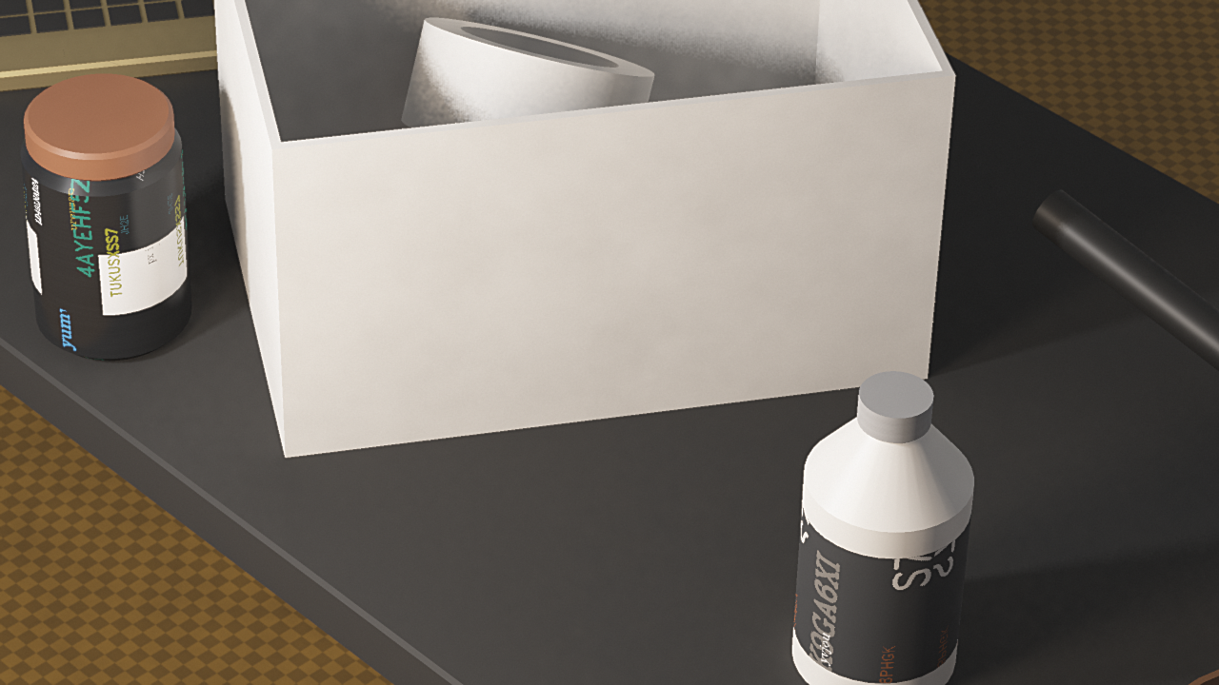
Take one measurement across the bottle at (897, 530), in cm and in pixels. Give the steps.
Real size ≈ 6.8 cm
Edge pixels: (801, 524), (968, 535)
Size in pixels = √((968 − 801)² + (535 − 524)²) = 167 px
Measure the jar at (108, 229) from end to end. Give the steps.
Real size ≈ 13.2 cm
Edge pixels: (94, 75), (120, 360)
Size in pixels = √((120 − 94)² + (360 − 75)²) = 286 px
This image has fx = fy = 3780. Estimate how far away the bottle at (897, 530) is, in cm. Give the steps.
Distance = focal length × real size ÷ size in pixels = 3780 × 6.8 ÷ 167 = 153.9 cm
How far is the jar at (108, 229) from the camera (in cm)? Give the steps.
Distance = focal length × real size ÷ size in pixels = 3780 × 13.2 ÷ 286 = 174.5 cm
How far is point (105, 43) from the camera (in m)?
1.933
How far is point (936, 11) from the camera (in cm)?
316.6
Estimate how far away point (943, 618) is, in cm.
155.9
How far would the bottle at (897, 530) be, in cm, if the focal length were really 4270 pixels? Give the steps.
Distance = focal length × real size ÷ size in pixels = 4270 × 6.8 ÷ 167 = 173.9 cm
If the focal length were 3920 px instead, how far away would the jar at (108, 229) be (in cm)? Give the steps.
Distance = focal length × real size ÷ size in pixels = 3920 × 13.2 ÷ 286 = 180.9 cm
